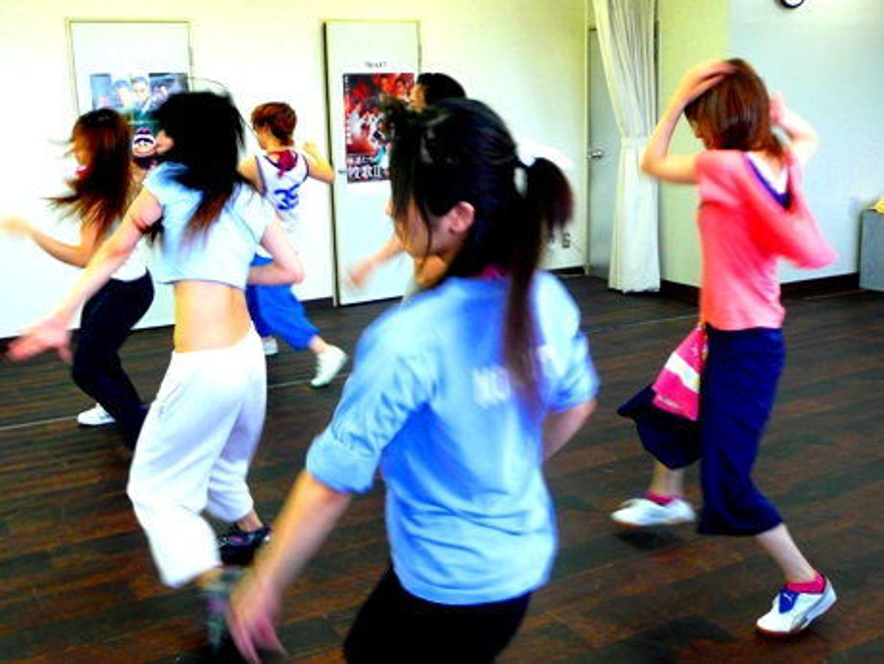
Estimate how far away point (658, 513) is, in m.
3.579
